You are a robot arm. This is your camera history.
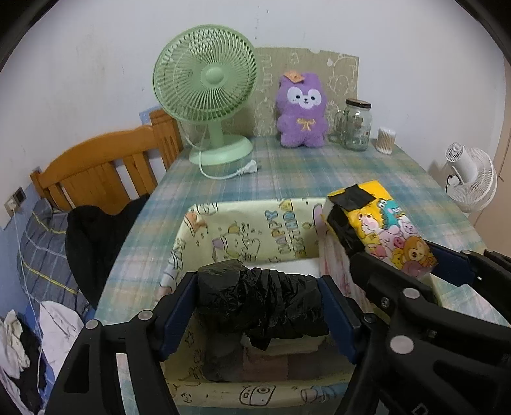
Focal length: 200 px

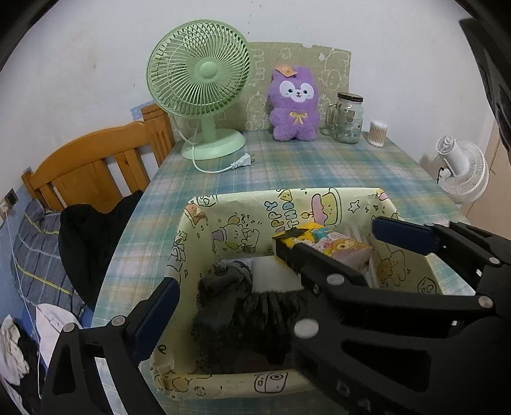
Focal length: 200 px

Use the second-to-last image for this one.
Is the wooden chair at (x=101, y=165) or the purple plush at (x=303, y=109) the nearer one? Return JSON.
{"estimate": "purple plush"}

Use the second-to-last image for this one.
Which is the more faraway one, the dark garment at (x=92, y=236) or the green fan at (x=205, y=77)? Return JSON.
{"estimate": "dark garment"}

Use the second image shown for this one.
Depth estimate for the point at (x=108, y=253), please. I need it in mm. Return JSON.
{"estimate_mm": 539}

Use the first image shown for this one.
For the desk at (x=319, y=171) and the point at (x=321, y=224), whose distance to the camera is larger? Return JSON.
{"estimate": "desk at (x=319, y=171)"}

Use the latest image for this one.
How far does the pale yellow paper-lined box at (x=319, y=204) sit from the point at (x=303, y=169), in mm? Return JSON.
{"estimate_mm": 232}

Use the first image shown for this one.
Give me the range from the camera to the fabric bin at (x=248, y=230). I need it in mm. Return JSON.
{"estimate_mm": 189}

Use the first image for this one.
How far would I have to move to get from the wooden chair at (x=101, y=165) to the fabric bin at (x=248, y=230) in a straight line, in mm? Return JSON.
{"estimate_mm": 727}

